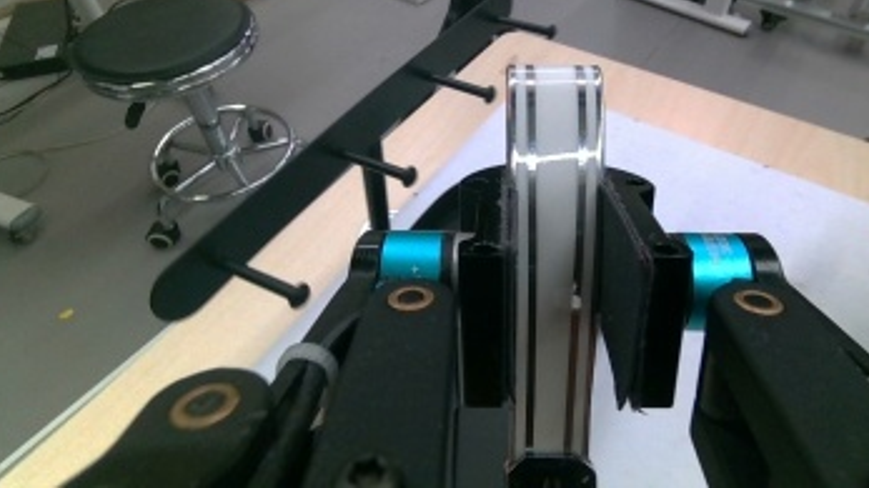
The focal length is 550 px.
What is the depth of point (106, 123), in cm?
149.2
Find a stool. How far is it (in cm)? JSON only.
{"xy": [156, 48], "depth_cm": 95.8}
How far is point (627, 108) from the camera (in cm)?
58.2
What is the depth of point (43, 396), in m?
0.967
